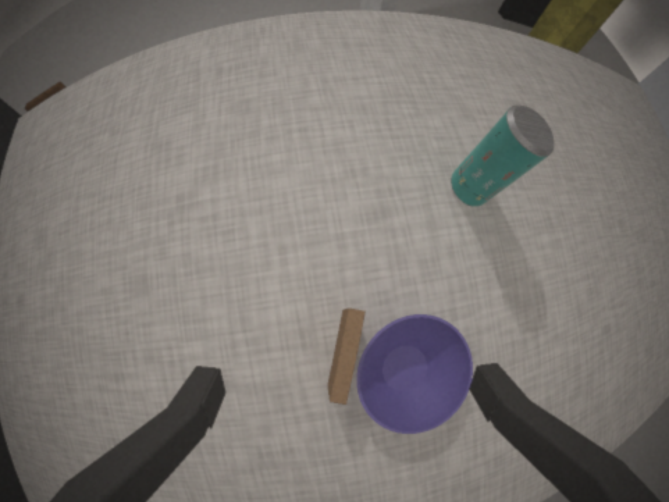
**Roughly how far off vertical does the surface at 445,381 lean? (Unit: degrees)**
37 deg

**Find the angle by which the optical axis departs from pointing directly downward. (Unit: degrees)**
13 deg

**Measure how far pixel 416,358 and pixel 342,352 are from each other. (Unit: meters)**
0.101 metres

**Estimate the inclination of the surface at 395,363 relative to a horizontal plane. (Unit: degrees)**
0 deg

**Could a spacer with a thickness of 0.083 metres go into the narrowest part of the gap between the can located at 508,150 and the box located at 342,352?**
yes

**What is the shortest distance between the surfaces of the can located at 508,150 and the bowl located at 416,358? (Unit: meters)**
0.140 metres

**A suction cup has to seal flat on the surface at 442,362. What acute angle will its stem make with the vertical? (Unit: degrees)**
50 deg

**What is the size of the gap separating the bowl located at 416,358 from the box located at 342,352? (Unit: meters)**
0.005 metres

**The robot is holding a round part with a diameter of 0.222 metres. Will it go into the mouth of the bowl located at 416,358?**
no

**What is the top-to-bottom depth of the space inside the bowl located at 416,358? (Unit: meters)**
0.042 metres

